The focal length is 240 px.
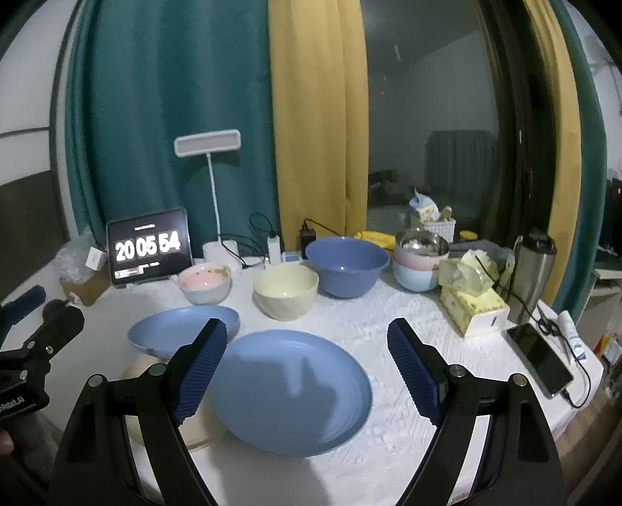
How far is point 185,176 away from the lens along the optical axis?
1.839 feet

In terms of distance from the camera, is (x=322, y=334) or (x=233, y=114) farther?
(x=233, y=114)

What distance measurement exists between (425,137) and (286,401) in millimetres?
1032

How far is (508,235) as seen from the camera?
838 mm

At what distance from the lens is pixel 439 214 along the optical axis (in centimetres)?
57.0

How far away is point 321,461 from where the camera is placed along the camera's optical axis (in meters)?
0.185

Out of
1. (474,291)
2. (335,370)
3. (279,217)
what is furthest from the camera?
(279,217)

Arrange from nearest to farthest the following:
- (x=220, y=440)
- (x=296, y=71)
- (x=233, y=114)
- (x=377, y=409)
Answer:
(x=220, y=440) → (x=377, y=409) → (x=296, y=71) → (x=233, y=114)

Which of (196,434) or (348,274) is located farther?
(348,274)

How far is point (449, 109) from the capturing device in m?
0.827

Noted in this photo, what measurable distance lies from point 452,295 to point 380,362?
0.603ft

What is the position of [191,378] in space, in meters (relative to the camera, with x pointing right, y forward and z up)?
(-0.043, 0.071, -0.046)

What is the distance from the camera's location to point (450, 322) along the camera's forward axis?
0.370 m

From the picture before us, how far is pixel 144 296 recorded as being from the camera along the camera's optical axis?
476mm

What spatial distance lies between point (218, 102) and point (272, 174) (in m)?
0.243

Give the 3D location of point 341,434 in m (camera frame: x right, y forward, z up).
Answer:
(0.034, 0.206, -0.195)

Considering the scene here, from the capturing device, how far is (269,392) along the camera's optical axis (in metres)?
0.267

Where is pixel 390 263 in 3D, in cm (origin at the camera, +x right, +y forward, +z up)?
(19.4, 56.9, -2.6)

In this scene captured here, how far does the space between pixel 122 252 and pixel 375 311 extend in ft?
2.087

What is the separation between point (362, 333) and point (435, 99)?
101.6cm

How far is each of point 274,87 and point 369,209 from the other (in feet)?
1.874

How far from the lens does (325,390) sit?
0.271 meters

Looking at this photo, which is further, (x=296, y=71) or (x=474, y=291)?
(x=296, y=71)
